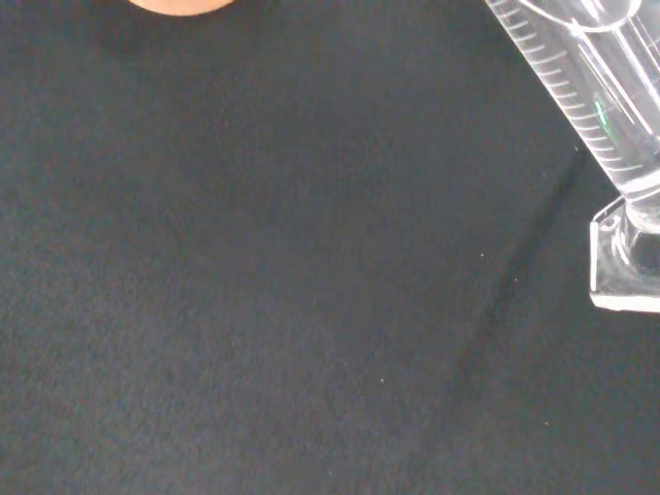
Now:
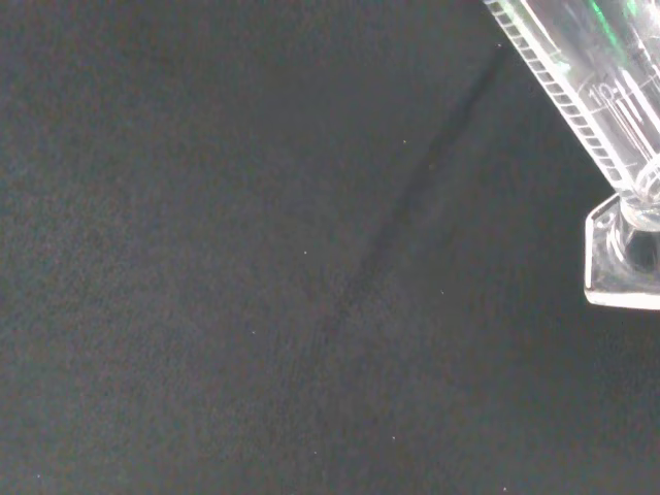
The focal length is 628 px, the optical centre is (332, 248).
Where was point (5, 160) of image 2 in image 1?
[87, 300]
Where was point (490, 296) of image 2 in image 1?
[607, 428]
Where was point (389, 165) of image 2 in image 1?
[467, 282]
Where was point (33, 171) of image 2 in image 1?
[111, 309]
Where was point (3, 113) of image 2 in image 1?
[86, 257]
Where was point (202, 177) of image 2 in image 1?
[272, 306]
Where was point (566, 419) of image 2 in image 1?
out of view
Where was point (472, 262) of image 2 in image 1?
[579, 387]
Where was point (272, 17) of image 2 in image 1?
[335, 146]
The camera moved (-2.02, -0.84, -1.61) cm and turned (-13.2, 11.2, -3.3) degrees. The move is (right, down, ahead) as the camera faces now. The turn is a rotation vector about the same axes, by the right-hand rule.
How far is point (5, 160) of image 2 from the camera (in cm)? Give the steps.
Match in image 1: (87, 300)
Lens distortion: small
With the camera's turn undone = (87, 300) rotated by (13.2, -11.2, 3.3) degrees = (-71, 132)
Disparity in x = -71 − 5 = -76 px
Pixels from centre = -71 − 332 = -403 px
Depth = (focal length × move right − pixels from centre × move ahead) / disparity = (628 × (-2.02) − (-403) × (-1.61)) / (-76) = (-1268.56 − 648.83) / (-76) = -1917.39 / (-76) = 25.2 cm
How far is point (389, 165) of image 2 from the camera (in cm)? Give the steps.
Match in image 1: (467, 282)
Lens distortion: small
With the camera's turn undone = (467, 282) rotated by (13.2, -11.2, 3.3) degrees = (345, 141)
Disparity in x = 345 − 389 = -44 px
Pixels from centre = 345 − 332 = 13 px
Depth = (focal length × move right − pixels from centre × move ahead) / disparity = (628 × (-2.02) − 13 × (-1.61)) / (-44) = (-1268.56 − (-20.93)) / (-44) = -1247.63 / (-44) = 28.4 cm
